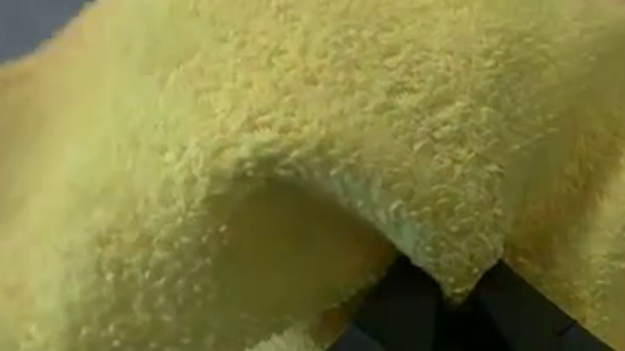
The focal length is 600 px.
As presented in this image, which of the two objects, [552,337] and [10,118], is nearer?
[552,337]

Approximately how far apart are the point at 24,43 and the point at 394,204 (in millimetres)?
1395

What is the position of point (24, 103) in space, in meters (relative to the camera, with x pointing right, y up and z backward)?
(-0.060, 0.015, -0.135)

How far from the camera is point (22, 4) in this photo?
1.334 metres

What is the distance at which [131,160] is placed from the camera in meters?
0.105

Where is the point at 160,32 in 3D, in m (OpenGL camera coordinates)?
(-0.027, 0.026, -0.114)

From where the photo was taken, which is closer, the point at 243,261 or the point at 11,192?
the point at 243,261

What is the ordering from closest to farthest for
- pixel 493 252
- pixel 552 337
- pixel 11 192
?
pixel 552 337 < pixel 493 252 < pixel 11 192

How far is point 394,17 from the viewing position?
0.100 meters

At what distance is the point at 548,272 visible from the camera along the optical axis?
0.315ft

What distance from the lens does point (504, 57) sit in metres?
0.095

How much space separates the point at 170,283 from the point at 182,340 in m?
0.011

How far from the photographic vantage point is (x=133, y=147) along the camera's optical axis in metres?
0.106

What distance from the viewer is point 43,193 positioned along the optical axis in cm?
11.9

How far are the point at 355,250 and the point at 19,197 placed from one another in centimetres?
6.8

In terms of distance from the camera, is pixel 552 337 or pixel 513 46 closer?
pixel 552 337

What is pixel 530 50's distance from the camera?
0.096m

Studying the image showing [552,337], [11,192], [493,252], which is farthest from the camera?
[11,192]

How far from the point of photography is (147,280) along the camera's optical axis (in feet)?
0.321

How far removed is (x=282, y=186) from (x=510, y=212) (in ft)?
0.118

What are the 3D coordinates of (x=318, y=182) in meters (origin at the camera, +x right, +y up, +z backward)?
(0.001, -0.001, -0.091)

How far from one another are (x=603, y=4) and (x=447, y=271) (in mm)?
59

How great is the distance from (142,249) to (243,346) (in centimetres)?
2.4
